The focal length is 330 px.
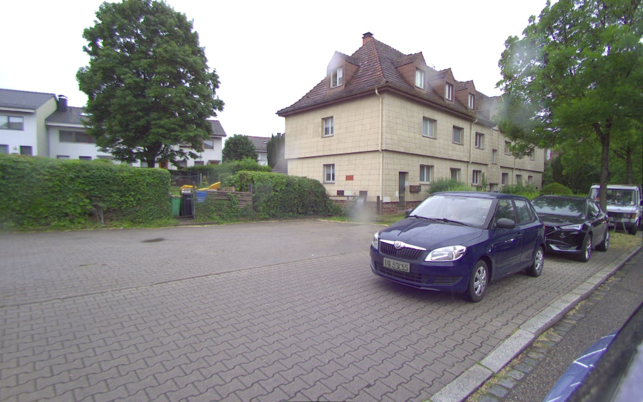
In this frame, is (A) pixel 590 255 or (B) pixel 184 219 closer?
(A) pixel 590 255

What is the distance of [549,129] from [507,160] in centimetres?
1776

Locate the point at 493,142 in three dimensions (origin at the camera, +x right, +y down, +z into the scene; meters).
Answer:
(13.55, -4.07, 25.63)

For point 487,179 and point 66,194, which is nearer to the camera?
point 66,194

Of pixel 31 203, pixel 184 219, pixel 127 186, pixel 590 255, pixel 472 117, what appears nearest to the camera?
pixel 590 255

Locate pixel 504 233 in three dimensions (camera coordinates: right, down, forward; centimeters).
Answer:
(276, 52, 489)

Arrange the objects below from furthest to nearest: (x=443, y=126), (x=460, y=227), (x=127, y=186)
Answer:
(x=443, y=126) > (x=127, y=186) > (x=460, y=227)

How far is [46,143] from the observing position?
35.2 metres

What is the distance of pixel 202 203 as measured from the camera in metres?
13.0

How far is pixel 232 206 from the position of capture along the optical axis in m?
13.9

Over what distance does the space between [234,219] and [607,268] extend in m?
11.7

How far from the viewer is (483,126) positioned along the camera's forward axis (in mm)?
24264

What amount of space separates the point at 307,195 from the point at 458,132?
12.0 m

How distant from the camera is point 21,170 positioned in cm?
948

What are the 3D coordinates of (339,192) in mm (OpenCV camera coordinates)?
(1270, -263, 18873)

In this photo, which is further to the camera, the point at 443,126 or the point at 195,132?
the point at 195,132

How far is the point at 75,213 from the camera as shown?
10.3 metres

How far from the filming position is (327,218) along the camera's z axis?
53.6 feet

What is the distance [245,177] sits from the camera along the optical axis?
15323mm

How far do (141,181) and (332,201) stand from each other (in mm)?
9179

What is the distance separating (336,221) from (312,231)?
4203mm

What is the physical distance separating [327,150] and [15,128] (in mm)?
32252

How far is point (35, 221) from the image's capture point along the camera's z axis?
9.66m
